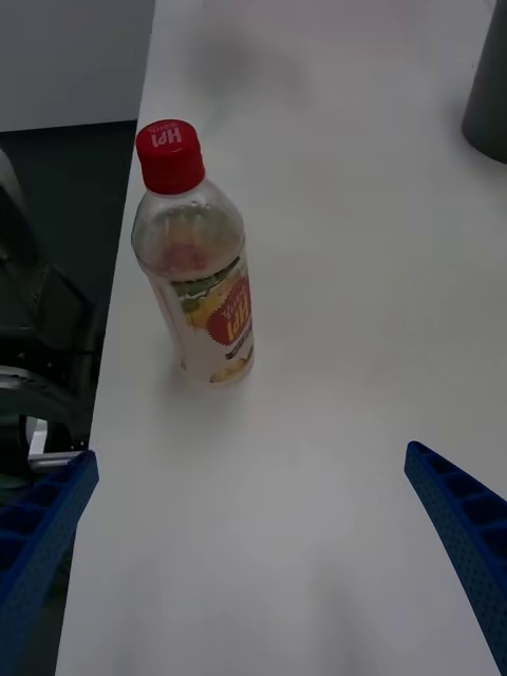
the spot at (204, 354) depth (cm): 30.7
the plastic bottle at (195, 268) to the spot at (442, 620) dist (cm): 26.9
